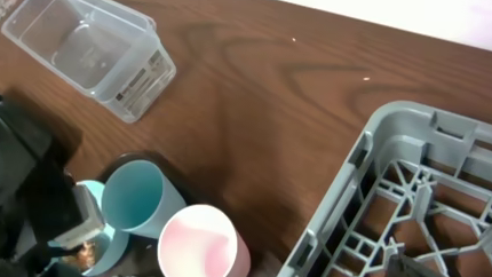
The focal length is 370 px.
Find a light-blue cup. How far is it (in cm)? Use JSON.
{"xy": [142, 198], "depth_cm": 40.6}
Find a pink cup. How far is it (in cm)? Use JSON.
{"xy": [203, 255], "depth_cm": 36.9}
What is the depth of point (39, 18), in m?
0.66
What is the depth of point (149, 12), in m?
0.65
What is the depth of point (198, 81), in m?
0.53
